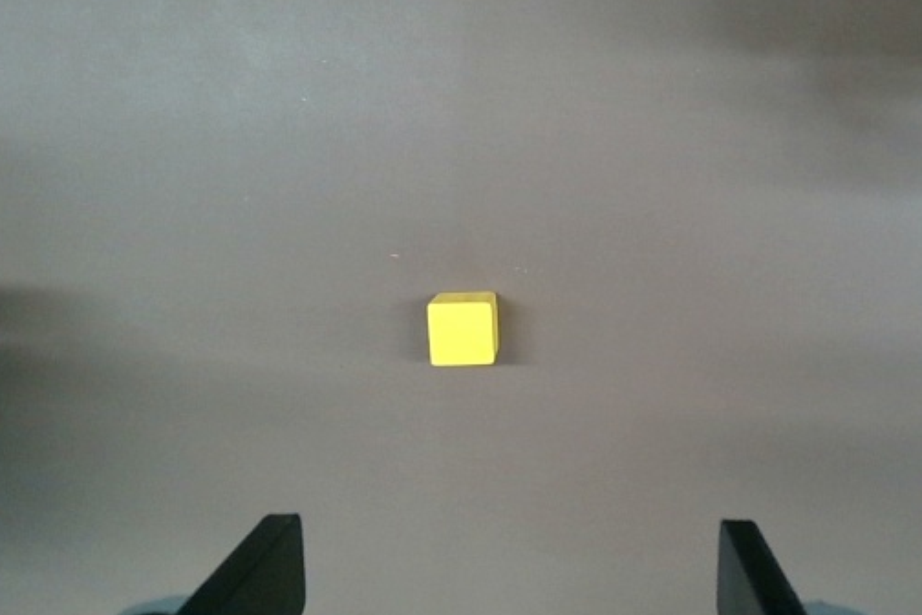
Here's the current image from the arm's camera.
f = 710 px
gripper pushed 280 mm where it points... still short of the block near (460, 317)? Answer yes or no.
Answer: Yes
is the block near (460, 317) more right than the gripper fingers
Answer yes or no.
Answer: No
